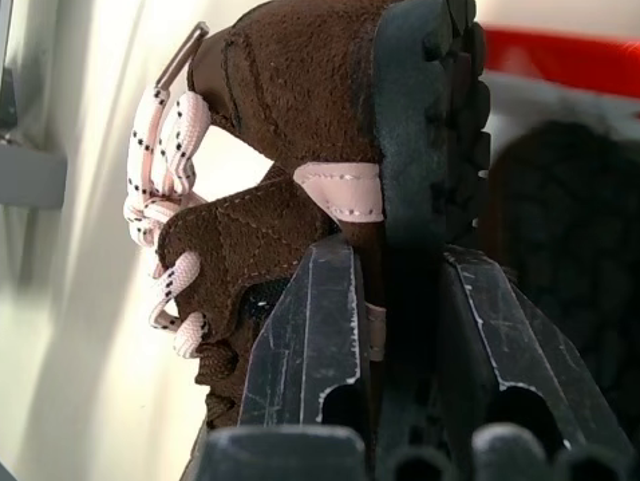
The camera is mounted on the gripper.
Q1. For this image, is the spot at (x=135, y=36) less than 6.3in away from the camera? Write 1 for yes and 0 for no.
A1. 0

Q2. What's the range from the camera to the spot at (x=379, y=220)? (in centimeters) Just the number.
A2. 9.3

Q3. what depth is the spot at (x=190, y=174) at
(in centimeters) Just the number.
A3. 13.2

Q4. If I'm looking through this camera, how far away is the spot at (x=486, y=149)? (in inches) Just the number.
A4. 4.0

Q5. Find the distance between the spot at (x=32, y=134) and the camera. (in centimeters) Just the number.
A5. 42.7

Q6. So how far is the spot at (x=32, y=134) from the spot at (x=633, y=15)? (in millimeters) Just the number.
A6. 420

